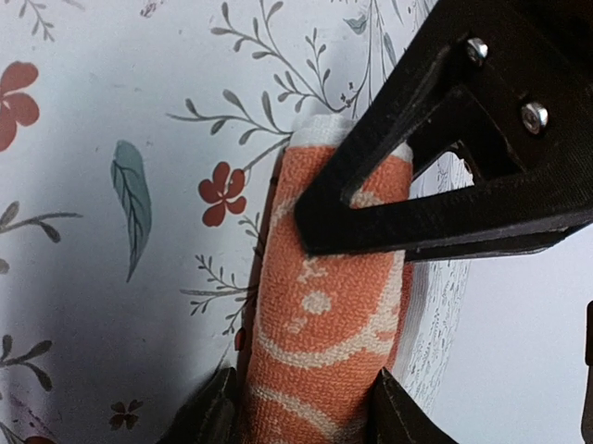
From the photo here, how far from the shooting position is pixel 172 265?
3.04 inches

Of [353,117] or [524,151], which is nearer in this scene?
[524,151]

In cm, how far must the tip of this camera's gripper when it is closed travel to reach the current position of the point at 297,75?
10.6

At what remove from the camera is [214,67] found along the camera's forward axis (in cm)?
8.0

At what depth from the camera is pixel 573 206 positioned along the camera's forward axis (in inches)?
1.74

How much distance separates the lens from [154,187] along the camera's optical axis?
0.071 metres

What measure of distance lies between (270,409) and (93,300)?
0.055 meters

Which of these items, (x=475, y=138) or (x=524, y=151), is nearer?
(x=524, y=151)

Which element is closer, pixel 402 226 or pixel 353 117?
pixel 402 226

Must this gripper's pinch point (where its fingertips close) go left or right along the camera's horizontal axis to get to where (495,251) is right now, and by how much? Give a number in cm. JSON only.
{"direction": "right", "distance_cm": 6.1}

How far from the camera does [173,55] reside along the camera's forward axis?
2.73 inches

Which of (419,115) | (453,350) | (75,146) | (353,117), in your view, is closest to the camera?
(75,146)

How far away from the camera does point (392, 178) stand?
0.087 m

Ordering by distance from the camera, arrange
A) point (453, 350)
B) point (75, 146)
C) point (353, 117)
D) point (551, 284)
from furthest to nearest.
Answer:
point (453, 350)
point (551, 284)
point (353, 117)
point (75, 146)

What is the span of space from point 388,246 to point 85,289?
2.75 inches

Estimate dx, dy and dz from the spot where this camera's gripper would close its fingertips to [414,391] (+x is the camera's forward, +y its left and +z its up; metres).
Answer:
(0.237, -0.142, -0.159)

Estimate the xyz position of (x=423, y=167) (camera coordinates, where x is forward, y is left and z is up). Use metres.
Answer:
(0.106, -0.045, 0.018)

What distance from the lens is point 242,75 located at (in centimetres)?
8.8

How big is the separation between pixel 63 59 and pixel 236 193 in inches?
2.38

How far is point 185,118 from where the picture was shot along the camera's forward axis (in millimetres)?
75

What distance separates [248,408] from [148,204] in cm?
6.4

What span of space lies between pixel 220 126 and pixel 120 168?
32 mm

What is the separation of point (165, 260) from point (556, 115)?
96 mm

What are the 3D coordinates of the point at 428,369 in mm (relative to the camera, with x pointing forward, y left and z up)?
(372, -178, -204)

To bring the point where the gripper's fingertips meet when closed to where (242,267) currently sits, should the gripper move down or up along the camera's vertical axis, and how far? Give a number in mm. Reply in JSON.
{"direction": "up", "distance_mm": 37}

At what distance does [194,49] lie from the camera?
0.074 m

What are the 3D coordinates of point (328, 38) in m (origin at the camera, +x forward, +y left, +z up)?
(0.120, -0.013, 0.078)
